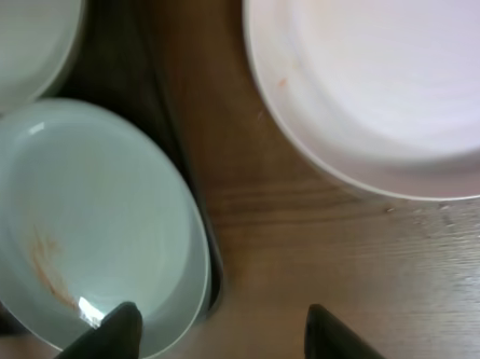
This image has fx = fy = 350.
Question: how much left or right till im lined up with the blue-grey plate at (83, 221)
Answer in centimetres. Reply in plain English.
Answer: The sideways correction needed to align the end effector with the blue-grey plate at (83, 221) is 10.1 centimetres left.

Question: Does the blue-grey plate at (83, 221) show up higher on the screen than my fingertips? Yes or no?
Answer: Yes.

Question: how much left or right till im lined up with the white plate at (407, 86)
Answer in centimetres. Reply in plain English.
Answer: The sideways correction needed to align the end effector with the white plate at (407, 86) is 9.2 centimetres right.

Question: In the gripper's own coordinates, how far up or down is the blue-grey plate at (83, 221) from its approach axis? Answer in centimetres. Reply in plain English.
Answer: The up/down offset of the blue-grey plate at (83, 221) from the tool axis, in the end effector's frame, is 5.4 centimetres down.

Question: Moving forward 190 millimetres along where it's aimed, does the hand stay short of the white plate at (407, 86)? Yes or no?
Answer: No

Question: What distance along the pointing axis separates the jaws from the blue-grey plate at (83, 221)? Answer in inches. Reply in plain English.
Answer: Projected onto the approach axis, the distance from the fingertips to the blue-grey plate at (83, 221) comes to 5.9 inches.

